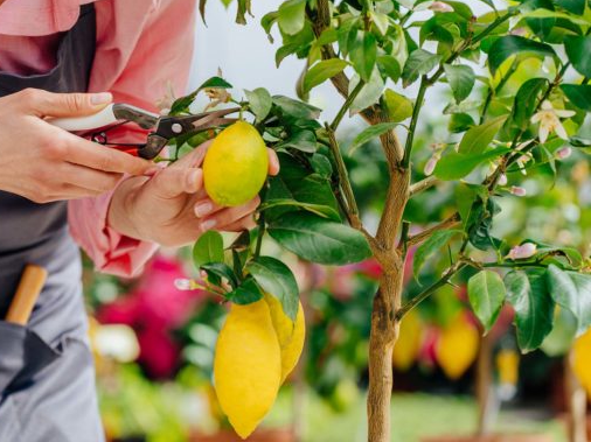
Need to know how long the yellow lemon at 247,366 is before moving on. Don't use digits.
One hundred millimetres.
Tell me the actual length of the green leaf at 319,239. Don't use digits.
Seventy-six millimetres.
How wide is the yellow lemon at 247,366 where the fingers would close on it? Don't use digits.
Fifty millimetres.
